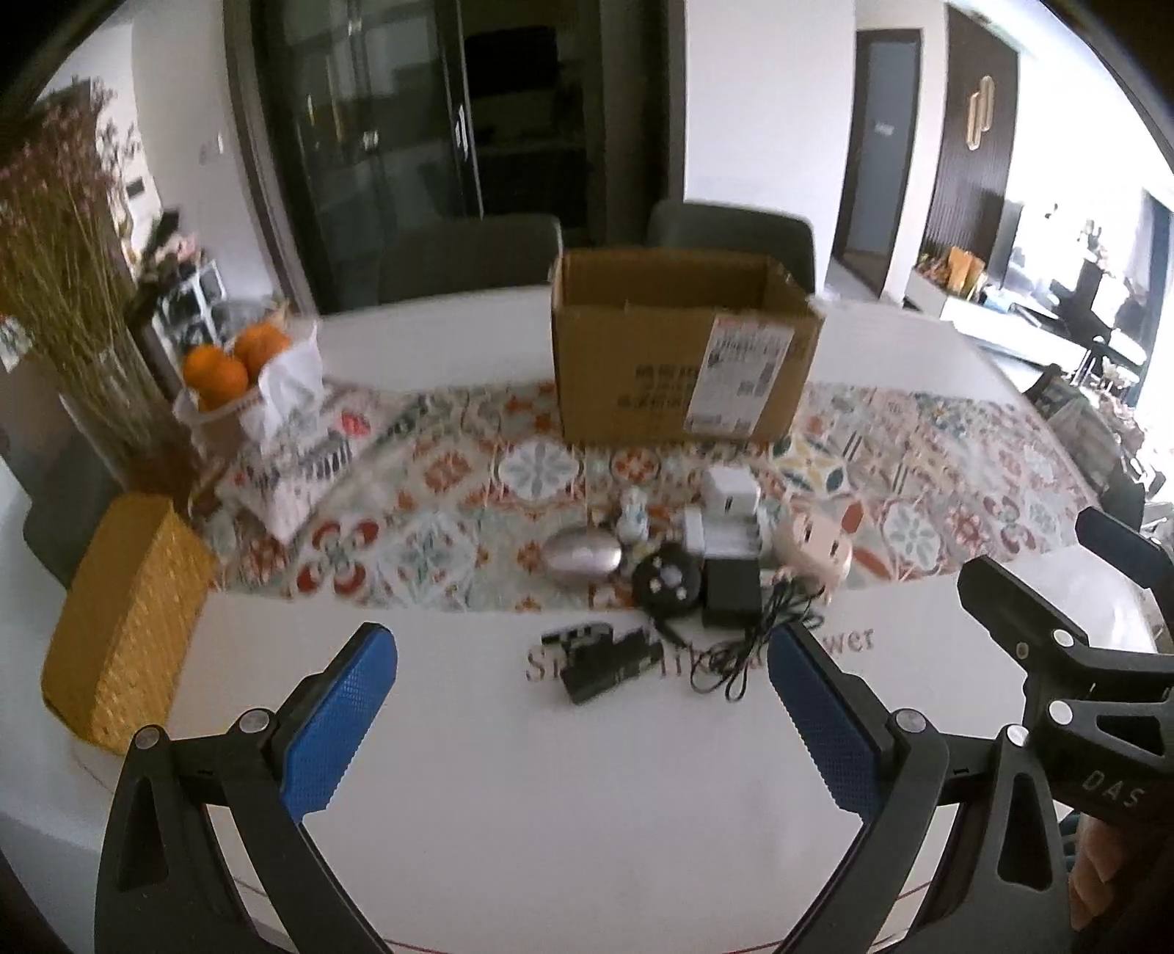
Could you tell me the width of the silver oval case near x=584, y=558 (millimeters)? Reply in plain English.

In reality, the silver oval case near x=584, y=558 is 62 millimeters wide.

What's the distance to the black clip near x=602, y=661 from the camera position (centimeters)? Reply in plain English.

From where the picture was taken, the black clip near x=602, y=661 is about 28.6 centimeters away.

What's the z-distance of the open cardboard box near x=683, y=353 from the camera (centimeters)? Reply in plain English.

The depth of the open cardboard box near x=683, y=353 is 35.7 centimeters.

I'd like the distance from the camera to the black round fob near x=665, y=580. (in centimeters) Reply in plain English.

The black round fob near x=665, y=580 is at a depth of 32.0 centimeters.

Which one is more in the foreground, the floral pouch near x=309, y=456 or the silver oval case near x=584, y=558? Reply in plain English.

Between the floral pouch near x=309, y=456 and the silver oval case near x=584, y=558, the one more in the foreground is the silver oval case.

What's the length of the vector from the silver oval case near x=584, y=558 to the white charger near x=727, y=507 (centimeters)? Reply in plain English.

The distance from the silver oval case near x=584, y=558 to the white charger near x=727, y=507 is 13.1 centimeters.

